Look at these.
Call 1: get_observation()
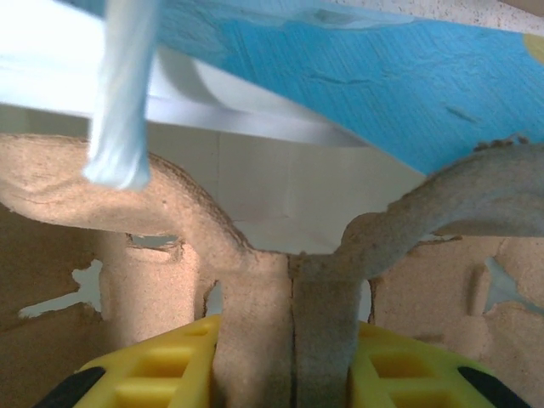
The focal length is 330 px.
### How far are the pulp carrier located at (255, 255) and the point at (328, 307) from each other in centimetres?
1.7 centimeters.

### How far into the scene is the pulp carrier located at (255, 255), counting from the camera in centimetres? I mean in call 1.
6.0 centimeters.

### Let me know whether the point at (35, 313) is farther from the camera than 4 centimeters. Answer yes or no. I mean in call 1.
Yes.

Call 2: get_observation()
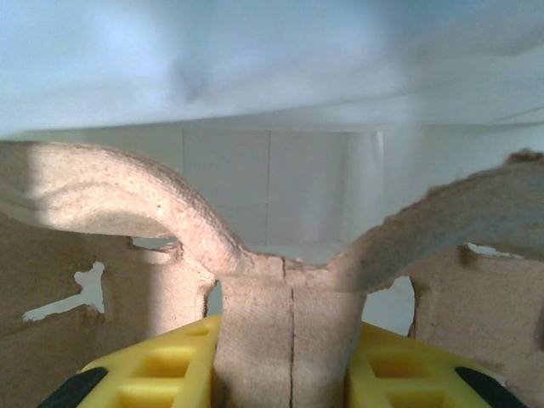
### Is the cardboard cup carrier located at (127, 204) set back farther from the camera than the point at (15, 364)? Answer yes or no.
No.

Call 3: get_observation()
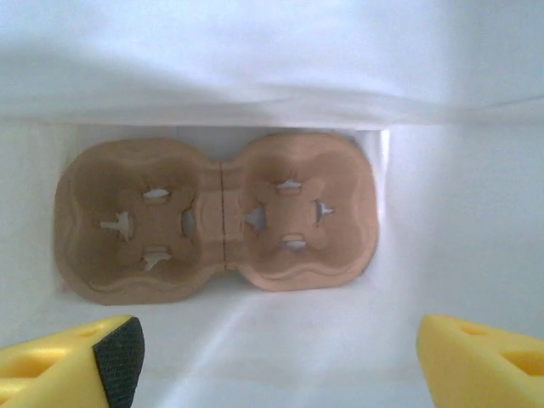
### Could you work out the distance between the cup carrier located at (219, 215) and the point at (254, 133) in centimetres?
7.2 centimeters.

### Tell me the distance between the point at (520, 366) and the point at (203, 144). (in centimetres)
22.8 centimeters.

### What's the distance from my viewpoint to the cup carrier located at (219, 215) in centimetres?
23.0 centimeters.

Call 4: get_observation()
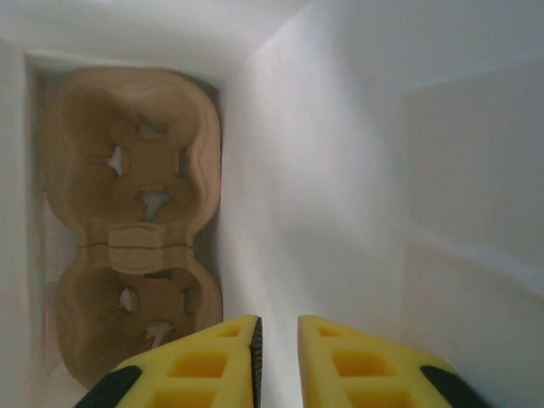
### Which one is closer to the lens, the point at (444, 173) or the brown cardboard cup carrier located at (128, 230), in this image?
The point at (444, 173).

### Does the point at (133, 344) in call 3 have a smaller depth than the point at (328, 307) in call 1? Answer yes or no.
No.

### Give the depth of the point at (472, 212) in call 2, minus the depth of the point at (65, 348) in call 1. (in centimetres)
-4.5 centimeters.

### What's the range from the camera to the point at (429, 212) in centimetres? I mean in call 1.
6.1 centimeters.

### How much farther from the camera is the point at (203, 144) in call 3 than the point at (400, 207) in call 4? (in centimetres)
17.9 centimeters.

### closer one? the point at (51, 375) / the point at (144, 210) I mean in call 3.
The point at (51, 375).

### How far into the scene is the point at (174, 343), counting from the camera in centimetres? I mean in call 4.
7.2 centimeters.

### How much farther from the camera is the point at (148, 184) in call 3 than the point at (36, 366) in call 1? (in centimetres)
14.0 centimeters.

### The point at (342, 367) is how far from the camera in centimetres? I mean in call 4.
7.0 centimeters.

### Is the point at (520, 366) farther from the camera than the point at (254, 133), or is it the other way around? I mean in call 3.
The point at (254, 133).

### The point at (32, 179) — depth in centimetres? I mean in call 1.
6.7 centimeters.

